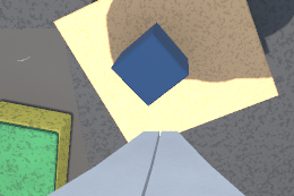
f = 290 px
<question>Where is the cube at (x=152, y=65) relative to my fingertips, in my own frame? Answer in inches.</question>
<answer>Roughly 0 in left, 1 in up and 2 in forward.</answer>
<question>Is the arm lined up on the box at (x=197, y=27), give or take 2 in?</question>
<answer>yep</answer>
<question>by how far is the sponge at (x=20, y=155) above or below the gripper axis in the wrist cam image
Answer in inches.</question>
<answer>Offset is 4 in down.</answer>
